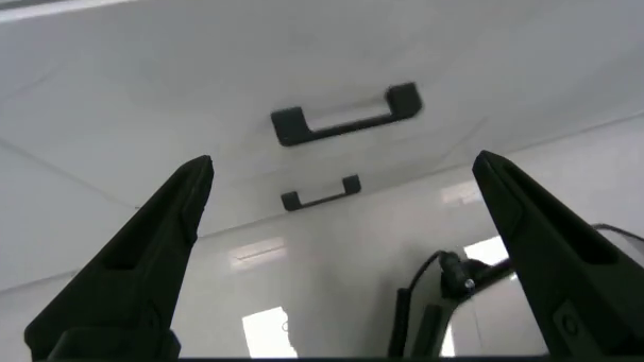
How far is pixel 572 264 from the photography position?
8.2cm

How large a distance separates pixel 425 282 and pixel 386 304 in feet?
0.259

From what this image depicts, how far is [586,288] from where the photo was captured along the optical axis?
78 millimetres

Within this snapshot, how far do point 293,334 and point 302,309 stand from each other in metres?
0.040

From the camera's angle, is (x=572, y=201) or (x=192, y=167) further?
(x=572, y=201)

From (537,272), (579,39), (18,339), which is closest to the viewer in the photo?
(537,272)

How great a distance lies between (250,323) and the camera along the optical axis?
1.793ft

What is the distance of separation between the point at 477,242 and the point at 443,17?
0.513 m

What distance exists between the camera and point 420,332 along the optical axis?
420mm

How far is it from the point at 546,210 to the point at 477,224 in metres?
0.555

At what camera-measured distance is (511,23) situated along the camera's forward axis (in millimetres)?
201

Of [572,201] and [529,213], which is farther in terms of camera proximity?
[572,201]

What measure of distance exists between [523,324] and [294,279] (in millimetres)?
329

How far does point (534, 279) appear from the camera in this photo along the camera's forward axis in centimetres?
9.7

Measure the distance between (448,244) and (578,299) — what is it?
54.8 centimetres

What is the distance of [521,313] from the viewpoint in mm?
409

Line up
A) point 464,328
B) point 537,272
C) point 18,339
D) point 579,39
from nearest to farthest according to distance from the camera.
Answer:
point 537,272 < point 579,39 < point 464,328 < point 18,339

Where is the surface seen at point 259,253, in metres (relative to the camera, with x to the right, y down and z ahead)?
(-0.106, 0.122, 0.584)

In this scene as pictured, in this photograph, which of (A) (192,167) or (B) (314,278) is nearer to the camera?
(A) (192,167)

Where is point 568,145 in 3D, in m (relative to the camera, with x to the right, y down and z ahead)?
(0.441, -0.063, 0.620)

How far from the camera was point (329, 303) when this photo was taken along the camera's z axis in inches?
22.06

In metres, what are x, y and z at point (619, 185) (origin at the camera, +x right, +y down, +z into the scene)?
(0.546, 0.008, 0.634)

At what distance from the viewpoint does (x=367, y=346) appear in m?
0.552
